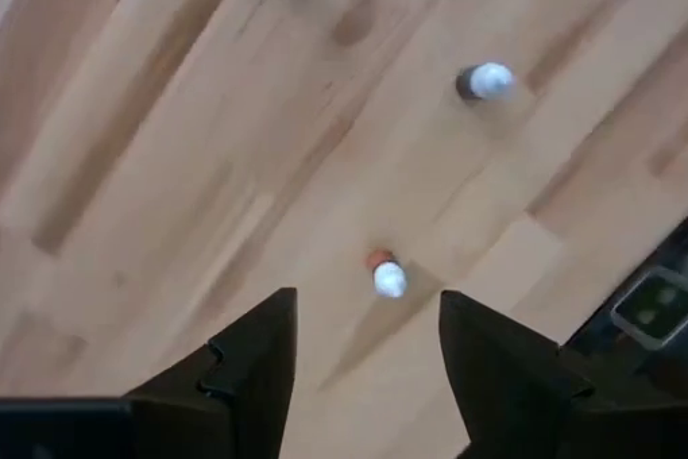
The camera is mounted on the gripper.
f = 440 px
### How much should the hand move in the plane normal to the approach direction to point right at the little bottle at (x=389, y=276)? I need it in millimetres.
Shift 19 mm to the right and 51 mm down.

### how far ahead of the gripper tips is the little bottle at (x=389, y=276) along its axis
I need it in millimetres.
Estimated 129 mm.

